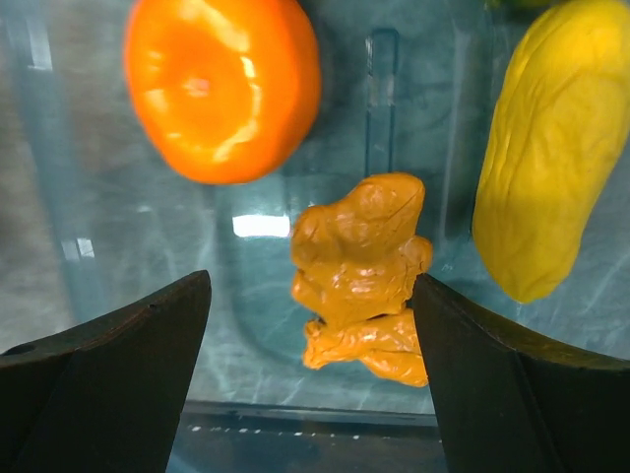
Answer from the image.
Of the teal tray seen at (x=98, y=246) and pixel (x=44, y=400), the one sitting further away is the teal tray seen at (x=98, y=246).
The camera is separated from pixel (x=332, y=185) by 209 mm.
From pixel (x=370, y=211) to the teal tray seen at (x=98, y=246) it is 184 mm.
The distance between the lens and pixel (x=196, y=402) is 283 mm.
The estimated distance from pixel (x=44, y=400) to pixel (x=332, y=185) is 163 mm.
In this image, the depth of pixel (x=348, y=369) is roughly 249 mm.
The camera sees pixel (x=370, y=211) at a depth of 170 mm.
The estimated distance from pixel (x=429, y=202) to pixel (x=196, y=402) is 220 mm.
